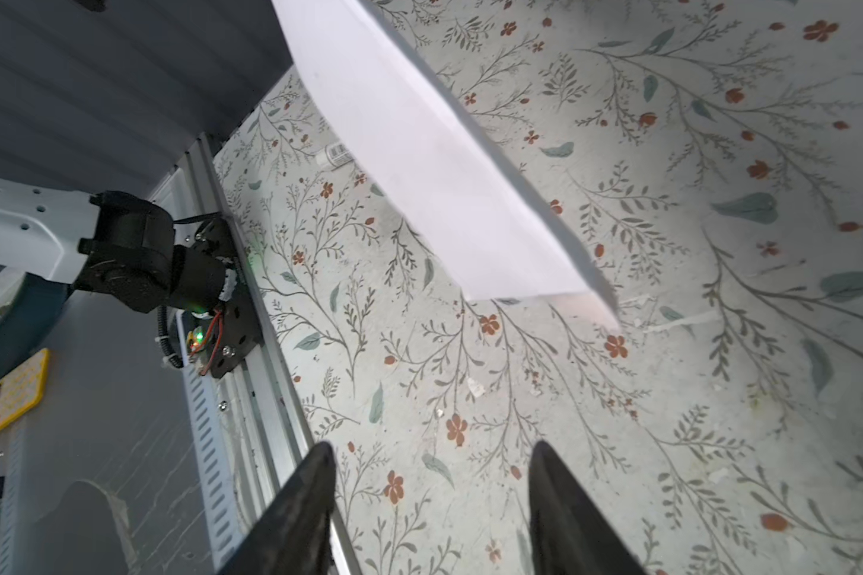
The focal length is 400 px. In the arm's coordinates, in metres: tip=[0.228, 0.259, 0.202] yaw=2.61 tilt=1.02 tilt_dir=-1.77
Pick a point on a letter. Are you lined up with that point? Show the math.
Letter: pixel (419, 135)
Spot straight below the gripper: (576, 455)
Gap right in the picture ~ 0.014 m (measured in the arm's xy plane; from this camera angle, the point appears left of the landing spot)
Gap up in the picture ~ 0.065 m
Picture right, in the arm's axes = (cos(yaw), sin(yaw)) = (cos(2.61), sin(2.61)) = (-0.862, 0.507)
Picture up, in the arm's axes = (-sin(yaw), cos(yaw)) = (-0.507, -0.862)
Move = gap right * picture right + gap up * picture up = 0.014 * (-0.862, 0.507) + 0.065 * (-0.507, -0.862) = (-0.045, -0.049) m
New position = tip + move = (0.228, 0.259) + (-0.045, -0.049) = (0.183, 0.210) m
Length of the move = sqrt((-0.045)**2 + (-0.049)**2) = 0.067 m
Lined up (within 0.02 m)? 0.067 >= 0.02, so no
